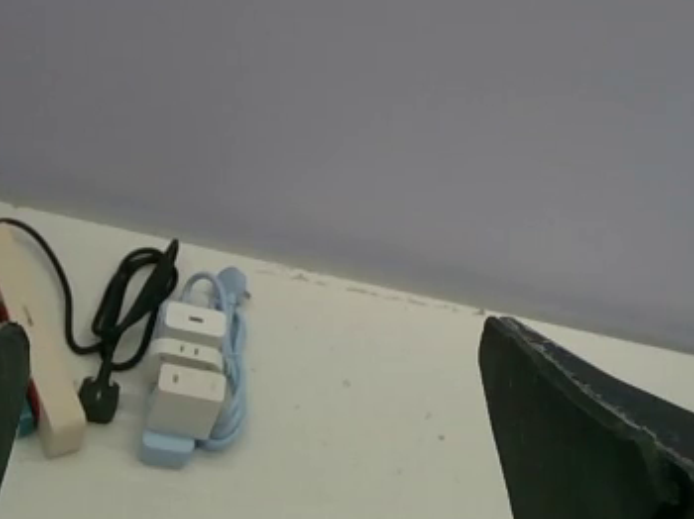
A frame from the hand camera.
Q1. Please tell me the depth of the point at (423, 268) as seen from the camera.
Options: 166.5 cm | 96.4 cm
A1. 96.4 cm

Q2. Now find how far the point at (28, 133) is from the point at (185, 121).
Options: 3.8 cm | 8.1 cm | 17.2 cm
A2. 17.2 cm

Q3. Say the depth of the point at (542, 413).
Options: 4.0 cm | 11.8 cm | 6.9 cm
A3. 11.8 cm

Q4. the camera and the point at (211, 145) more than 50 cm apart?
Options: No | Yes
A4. Yes

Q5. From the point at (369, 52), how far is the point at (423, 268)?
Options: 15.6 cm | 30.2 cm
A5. 30.2 cm

